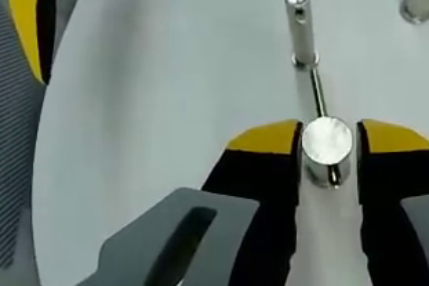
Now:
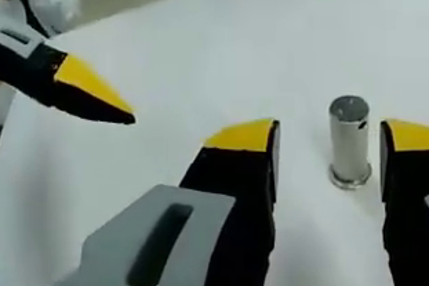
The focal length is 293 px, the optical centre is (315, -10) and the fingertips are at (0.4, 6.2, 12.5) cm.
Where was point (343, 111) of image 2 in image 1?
out of view
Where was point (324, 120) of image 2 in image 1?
out of view
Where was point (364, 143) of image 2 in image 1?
out of view
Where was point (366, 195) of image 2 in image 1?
[425, 32]
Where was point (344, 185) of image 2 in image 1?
[410, 19]
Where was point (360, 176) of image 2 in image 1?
[422, 15]
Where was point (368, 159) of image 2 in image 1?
out of view
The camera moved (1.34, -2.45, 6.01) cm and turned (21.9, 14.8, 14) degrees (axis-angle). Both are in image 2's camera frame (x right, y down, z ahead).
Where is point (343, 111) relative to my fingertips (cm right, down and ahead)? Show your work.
In image 1: out of view, so can't triangulate
Depth ≈ 12.8 cm
Right of the camera ≈ 1.3 cm
Down from the camera ≈ 5.6 cm
From the fingertips = (right, down, depth) - fingertips = (1.3, 5.6, 12.8) - (0.4, 6.2, 12.5) = (0.9, -0.6, 0.3) cm
Would closing now pinch that exact spot? yes
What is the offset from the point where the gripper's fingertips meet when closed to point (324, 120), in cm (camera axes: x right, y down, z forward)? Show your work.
In image 1: out of view, so can't triangulate
Depth ≈ 19.9 cm
Right of the camera ≈ 0.7 cm
Down from the camera ≈ 9.5 cm
From the fingertips = (right, down, depth) - fingertips = (0.7, 9.5, 19.9) - (0.4, 6.2, 12.5) = (0.3, 3.3, 7.4) cm
Would closing now pinch that exact spot? no
